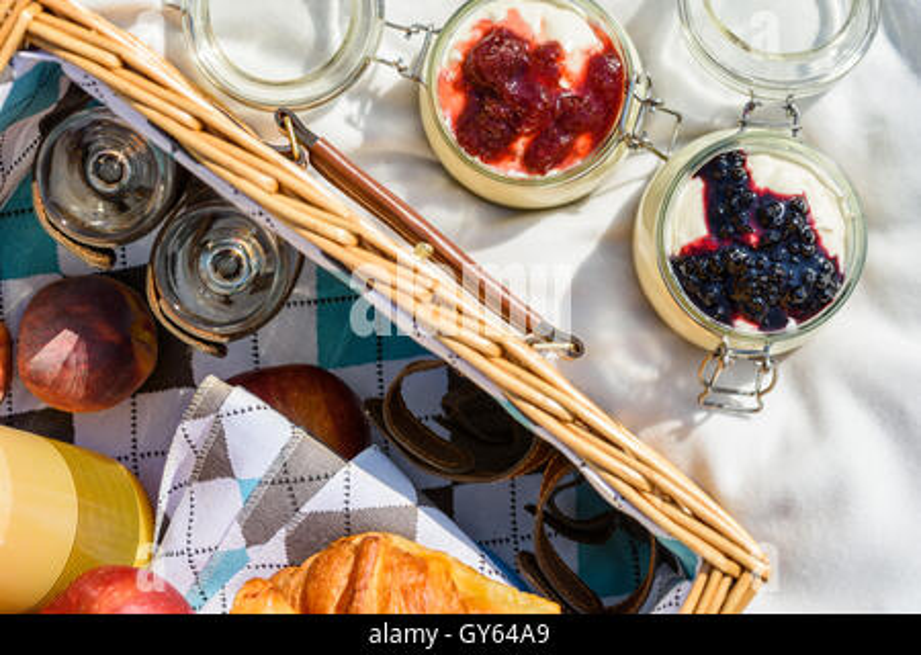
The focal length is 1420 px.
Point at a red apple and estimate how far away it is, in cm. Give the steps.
Pixel: (119, 594)
Edges: (41, 610), (181, 594)
Span in the image = sqrt((181 - 41)**2 + (610 - 594)**2) = 141 px
True span ~ 6.0 cm
Depth = focal length * true span / span in the image = 1420 * 6.0 / 141 = 60.4 cm
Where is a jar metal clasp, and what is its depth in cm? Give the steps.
Pixel: (645, 113)
Edges: (645, 76), (660, 158)
Span in the image = sqrt((660 - 645)**2 + (158 - 76)**2) = 83 px
True span ~ 3.7 cm
Depth = focal length * true span / span in the image = 1420 * 3.7 / 83 = 63.3 cm
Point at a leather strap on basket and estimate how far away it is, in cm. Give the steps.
Pixel: (465, 426)
Edges: (369, 400), (543, 463)
Span in the image = sqrt((543 - 369)**2 + (463 - 400)**2) = 185 px
True span ~ 9.0 cm
Depth = focal length * true span / span in the image = 1420 * 9.0 / 185 = 69.1 cm
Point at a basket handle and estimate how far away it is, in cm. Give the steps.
Pixel: (422, 236)
Edges: (279, 117), (582, 355)
Span in the image = sqrt((582 - 279)**2 + (355 - 117)**2) = 385 px
True span ~ 16.6 cm
Depth = focal length * true span / span in the image = 1420 * 16.6 / 385 = 61.2 cm
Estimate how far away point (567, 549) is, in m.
0.707
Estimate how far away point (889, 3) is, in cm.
65.2
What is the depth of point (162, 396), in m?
0.727
